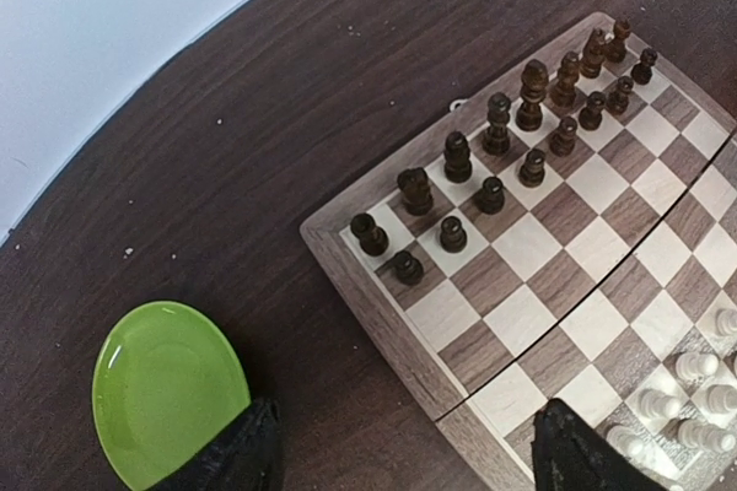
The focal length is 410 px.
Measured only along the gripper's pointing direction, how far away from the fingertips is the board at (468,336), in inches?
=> 4.0
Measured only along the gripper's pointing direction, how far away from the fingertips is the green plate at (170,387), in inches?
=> 4.2
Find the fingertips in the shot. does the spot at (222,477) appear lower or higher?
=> Lower.
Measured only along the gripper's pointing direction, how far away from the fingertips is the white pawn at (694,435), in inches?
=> 1.3
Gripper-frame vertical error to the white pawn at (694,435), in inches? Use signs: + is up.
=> -3.4
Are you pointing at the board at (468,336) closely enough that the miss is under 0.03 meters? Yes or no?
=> No.
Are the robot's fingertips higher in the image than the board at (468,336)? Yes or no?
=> No.
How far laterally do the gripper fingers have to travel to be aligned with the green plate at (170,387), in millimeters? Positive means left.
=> +169
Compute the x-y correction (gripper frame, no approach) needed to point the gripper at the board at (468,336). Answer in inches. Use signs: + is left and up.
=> [-1.3, -2.5]
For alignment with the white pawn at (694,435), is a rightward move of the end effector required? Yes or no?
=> Yes.
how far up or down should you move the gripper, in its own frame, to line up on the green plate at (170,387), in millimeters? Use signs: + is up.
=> -131
